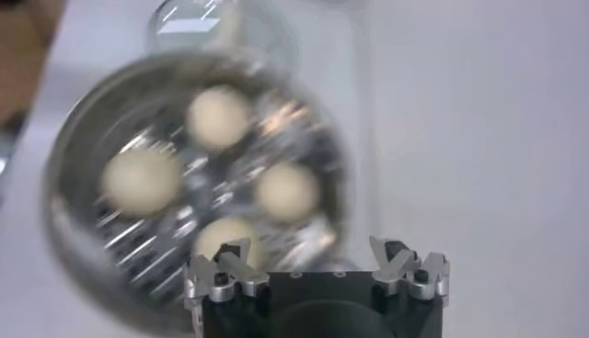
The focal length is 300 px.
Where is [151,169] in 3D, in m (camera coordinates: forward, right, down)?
(0.318, -0.153, -0.006)

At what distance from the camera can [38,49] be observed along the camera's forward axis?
124.9 cm

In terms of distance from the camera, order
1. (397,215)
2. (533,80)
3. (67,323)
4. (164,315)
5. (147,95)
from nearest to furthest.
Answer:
(164,315) → (147,95) → (67,323) → (397,215) → (533,80)

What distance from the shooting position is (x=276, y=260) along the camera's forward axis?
1.216 ft

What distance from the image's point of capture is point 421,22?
0.805 metres

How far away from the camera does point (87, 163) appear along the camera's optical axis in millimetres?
330

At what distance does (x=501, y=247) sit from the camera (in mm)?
674

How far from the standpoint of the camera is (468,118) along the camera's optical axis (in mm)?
748

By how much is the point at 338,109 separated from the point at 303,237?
1.213 ft

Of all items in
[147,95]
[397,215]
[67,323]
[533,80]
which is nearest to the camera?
[147,95]

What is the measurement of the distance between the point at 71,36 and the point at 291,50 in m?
0.414

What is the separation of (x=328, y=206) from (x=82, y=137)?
0.274 meters

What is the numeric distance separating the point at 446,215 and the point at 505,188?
192mm

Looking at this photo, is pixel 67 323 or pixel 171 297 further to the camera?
pixel 67 323

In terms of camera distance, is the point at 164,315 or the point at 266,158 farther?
the point at 266,158

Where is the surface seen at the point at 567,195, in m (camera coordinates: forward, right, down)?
(0.758, 0.683, 0.052)

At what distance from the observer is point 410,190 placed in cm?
65.0

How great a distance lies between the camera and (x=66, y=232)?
0.294 meters

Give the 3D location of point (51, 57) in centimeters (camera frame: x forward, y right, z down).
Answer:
(51.6, -42.3, -20.2)

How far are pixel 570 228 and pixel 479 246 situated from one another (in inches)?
10.94

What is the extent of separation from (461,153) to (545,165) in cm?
24.2

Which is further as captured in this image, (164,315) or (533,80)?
(533,80)

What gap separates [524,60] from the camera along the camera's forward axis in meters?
0.873
